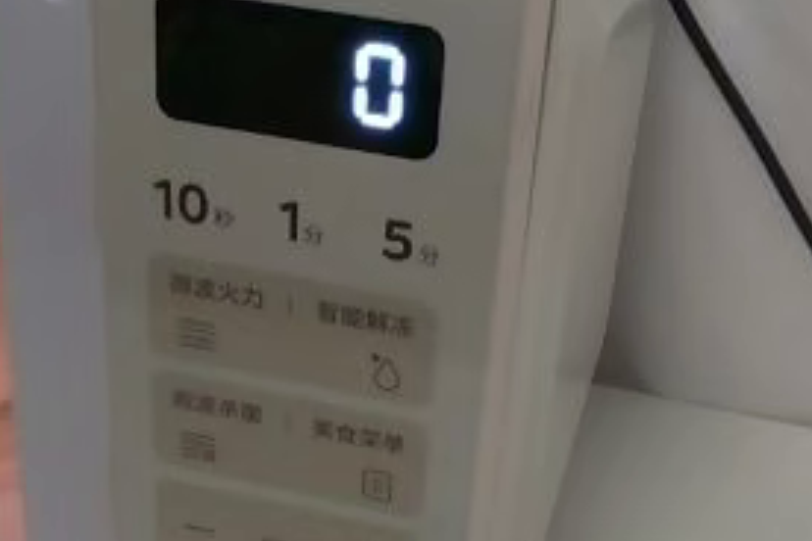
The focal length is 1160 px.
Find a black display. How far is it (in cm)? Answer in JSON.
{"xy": [278, 69], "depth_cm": 20.3}
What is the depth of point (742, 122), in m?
0.488
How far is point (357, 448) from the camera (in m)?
0.231
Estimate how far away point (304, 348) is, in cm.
22.5
